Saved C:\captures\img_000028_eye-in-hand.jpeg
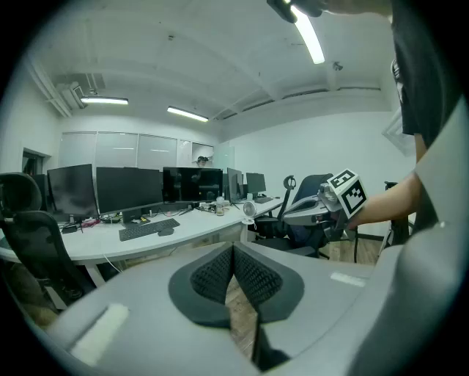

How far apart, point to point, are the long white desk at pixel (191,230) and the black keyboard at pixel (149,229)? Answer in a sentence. The Euclidean distance from the long white desk at pixel (191,230) to the black keyboard at pixel (149,229) measures 0.29 m.
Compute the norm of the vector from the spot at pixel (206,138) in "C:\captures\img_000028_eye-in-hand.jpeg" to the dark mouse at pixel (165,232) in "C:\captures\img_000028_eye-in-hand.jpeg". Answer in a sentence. The estimated distance from the dark mouse at pixel (165,232) in "C:\captures\img_000028_eye-in-hand.jpeg" to the spot at pixel (206,138) in "C:\captures\img_000028_eye-in-hand.jpeg" is 3.98 m.
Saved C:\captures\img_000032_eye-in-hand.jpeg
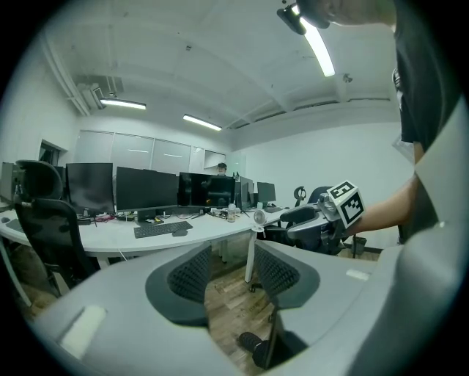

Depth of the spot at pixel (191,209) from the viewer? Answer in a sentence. Looking through the camera, the spot at pixel (191,209) is about 1.20 m away.
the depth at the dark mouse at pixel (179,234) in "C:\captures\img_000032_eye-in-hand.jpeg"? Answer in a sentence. The picture puts the dark mouse at pixel (179,234) in "C:\captures\img_000032_eye-in-hand.jpeg" at a depth of 0.67 m.
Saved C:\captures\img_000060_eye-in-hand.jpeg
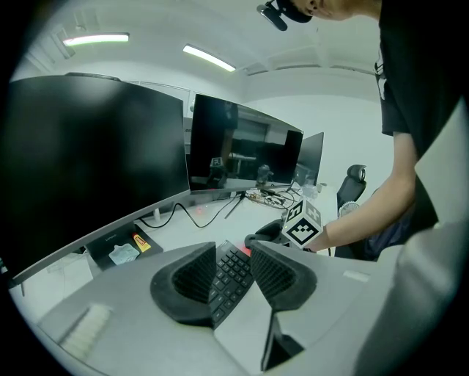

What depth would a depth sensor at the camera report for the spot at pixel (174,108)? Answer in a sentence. The distance between the lens and the spot at pixel (174,108) is 0.27 m.
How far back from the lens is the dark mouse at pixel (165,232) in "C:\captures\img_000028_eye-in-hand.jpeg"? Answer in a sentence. In camera coordinates, the dark mouse at pixel (165,232) in "C:\captures\img_000028_eye-in-hand.jpeg" has a depth of 0.61 m.
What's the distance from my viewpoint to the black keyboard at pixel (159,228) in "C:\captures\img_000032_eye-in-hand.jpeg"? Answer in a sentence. Along the camera's viewing axis, the black keyboard at pixel (159,228) in "C:\captures\img_000032_eye-in-hand.jpeg" is 0.67 m out.
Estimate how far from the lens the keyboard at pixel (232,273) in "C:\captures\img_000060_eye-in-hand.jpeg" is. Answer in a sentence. The scene depth at the keyboard at pixel (232,273) in "C:\captures\img_000060_eye-in-hand.jpeg" is 0.23 m.
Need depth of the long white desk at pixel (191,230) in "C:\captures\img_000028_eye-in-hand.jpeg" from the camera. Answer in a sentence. The range from the camera to the long white desk at pixel (191,230) in "C:\captures\img_000028_eye-in-hand.jpeg" is 0.70 m.
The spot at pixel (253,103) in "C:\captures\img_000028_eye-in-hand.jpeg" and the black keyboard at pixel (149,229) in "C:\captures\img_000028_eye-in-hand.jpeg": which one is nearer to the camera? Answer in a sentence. Comparing the spot at pixel (253,103) in "C:\captures\img_000028_eye-in-hand.jpeg" and the black keyboard at pixel (149,229) in "C:\captures\img_000028_eye-in-hand.jpeg", the smaller distance from the camera belongs to the black keyboard at pixel (149,229) in "C:\captures\img_000028_eye-in-hand.jpeg".
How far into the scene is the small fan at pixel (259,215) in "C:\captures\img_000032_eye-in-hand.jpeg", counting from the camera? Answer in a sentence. The distance from the camera to the small fan at pixel (259,215) in "C:\captures\img_000032_eye-in-hand.jpeg" is 0.99 m.
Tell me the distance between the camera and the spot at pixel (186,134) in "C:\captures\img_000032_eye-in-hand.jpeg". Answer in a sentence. From where the picture was taken, the spot at pixel (186,134) in "C:\captures\img_000032_eye-in-hand.jpeg" is about 3.34 m away.
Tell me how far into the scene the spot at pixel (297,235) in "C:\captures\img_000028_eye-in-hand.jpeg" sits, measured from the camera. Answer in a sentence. The spot at pixel (297,235) in "C:\captures\img_000028_eye-in-hand.jpeg" appears at a camera distance of 0.92 m.
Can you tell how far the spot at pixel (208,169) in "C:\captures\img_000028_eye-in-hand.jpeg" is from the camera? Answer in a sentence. The distance between the lens and the spot at pixel (208,169) in "C:\captures\img_000028_eye-in-hand.jpeg" is 1.14 m.
